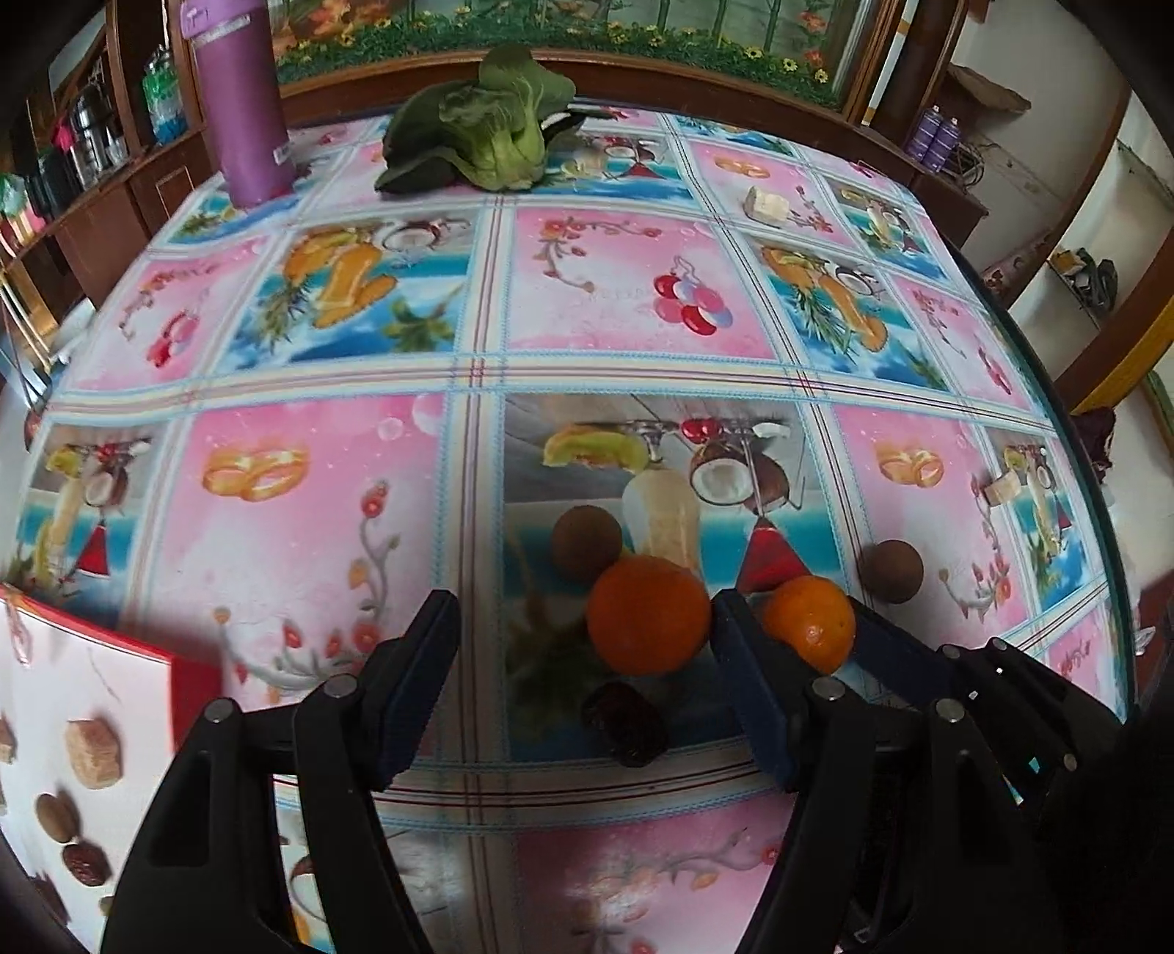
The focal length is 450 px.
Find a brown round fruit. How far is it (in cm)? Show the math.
Location: (585, 538)
Endpoints: (557, 570), (611, 515)
Span in the image = √((611 - 557)² + (570 - 515)²) = 77 px
Physical span ≈ 2.3 cm
Distance = focal length · physical span / span in the image = 450 · 2.3 / 77 = 13.4 cm
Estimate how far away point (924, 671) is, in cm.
9.8
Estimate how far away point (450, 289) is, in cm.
19.4
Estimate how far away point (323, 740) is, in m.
0.06
